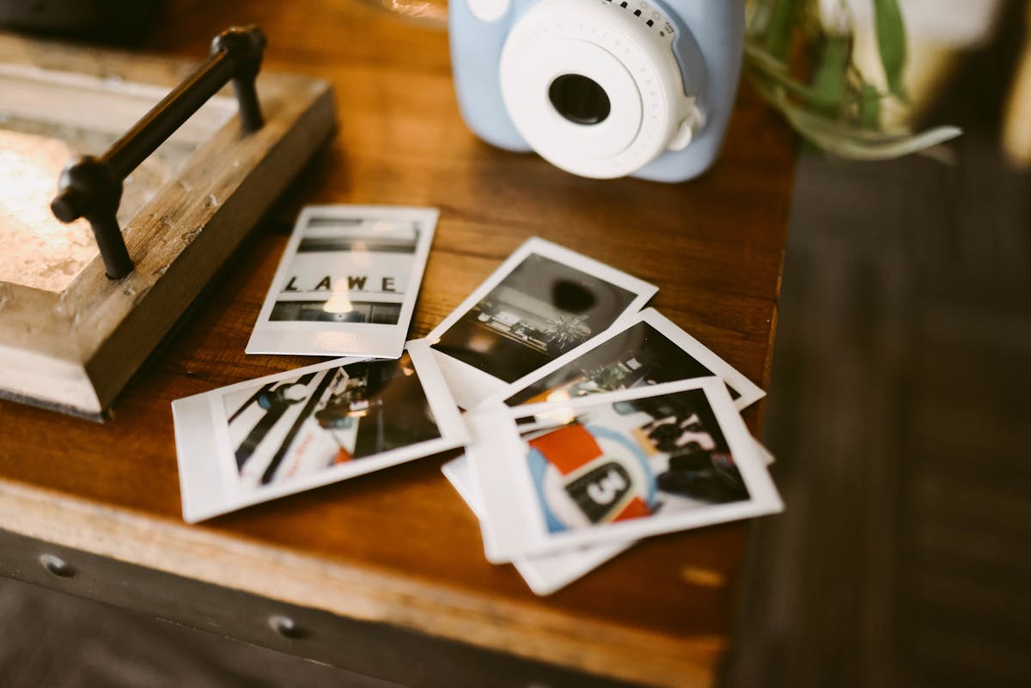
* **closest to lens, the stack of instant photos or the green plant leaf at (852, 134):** the stack of instant photos
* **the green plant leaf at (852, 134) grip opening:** 1.4 centimetres
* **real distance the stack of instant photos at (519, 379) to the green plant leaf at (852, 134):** 20.9 centimetres
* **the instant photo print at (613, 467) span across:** 4.6 centimetres
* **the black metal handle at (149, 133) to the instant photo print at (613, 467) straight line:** 18.7 centimetres
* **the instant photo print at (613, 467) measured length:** 8.7 centimetres
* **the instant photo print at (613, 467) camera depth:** 35.0 centimetres
